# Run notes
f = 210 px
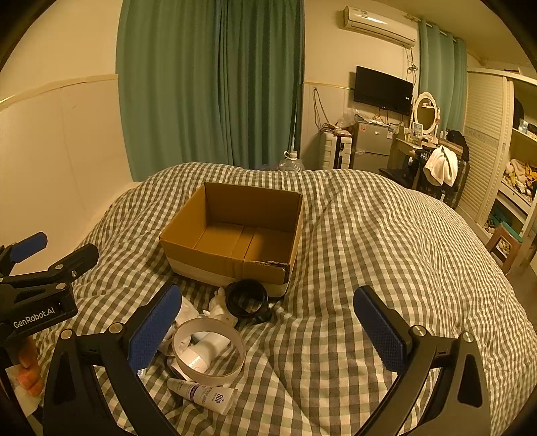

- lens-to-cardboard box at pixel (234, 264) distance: 11.7 inches
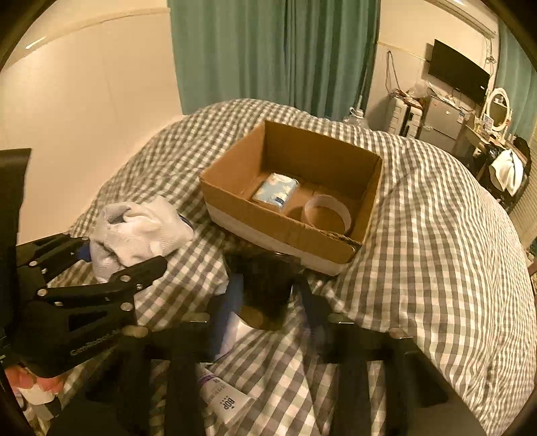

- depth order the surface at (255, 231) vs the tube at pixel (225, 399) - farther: The surface at (255, 231)
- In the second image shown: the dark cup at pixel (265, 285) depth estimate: 4.6 inches
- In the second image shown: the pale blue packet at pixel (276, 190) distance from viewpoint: 14.0 inches
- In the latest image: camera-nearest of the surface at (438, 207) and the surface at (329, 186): The surface at (438, 207)
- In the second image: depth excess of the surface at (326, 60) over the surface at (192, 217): 50.5 inches
